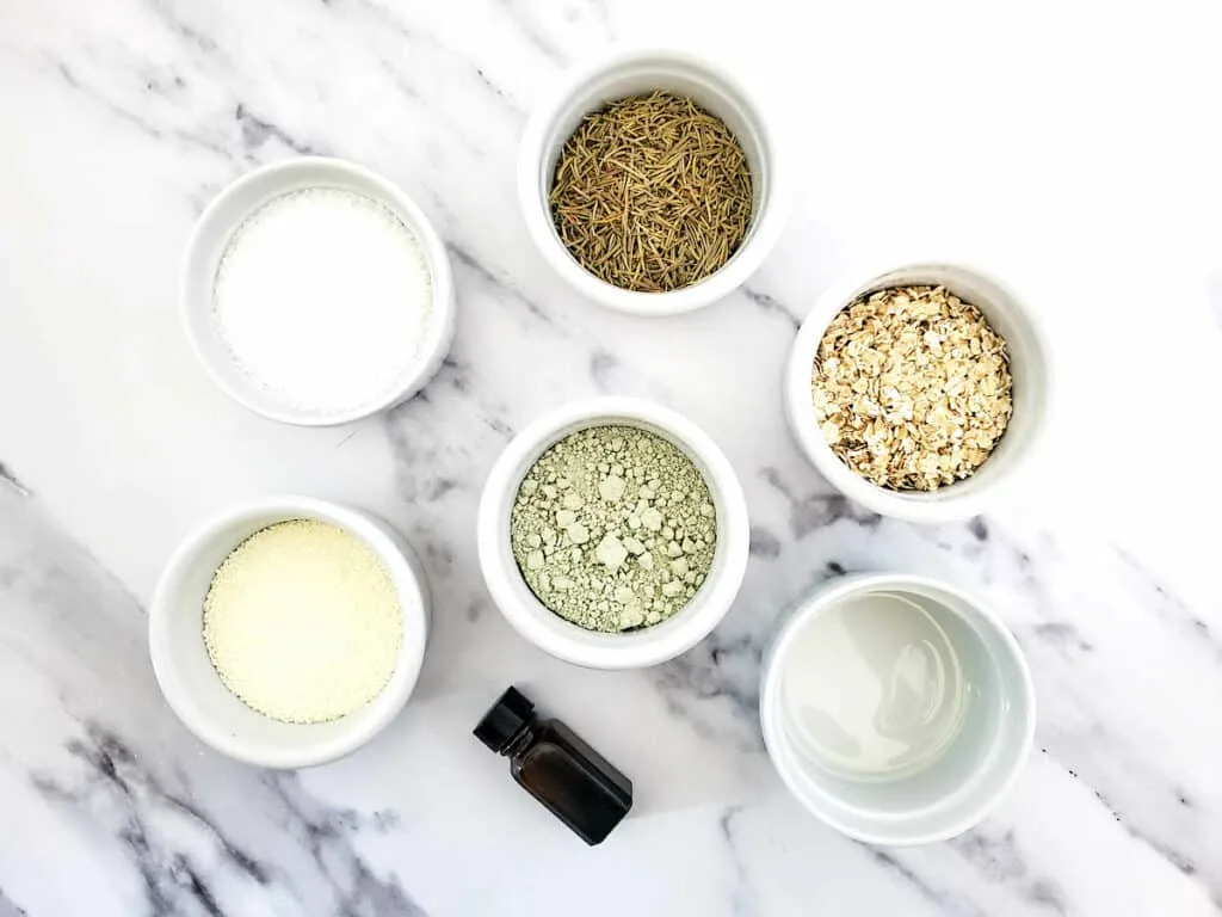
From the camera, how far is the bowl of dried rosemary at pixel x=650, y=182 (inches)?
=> approximately 18.4 inches
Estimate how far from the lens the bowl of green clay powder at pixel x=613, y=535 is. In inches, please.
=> approximately 17.8 inches
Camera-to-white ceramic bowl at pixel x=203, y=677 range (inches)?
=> approximately 18.2 inches
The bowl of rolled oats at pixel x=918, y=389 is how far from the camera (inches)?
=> approximately 17.9 inches
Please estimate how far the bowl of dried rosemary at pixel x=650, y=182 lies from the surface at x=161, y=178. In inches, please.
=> approximately 6.9 inches
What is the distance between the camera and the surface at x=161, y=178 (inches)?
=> approximately 19.5 inches
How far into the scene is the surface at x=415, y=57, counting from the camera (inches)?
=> approximately 19.3 inches
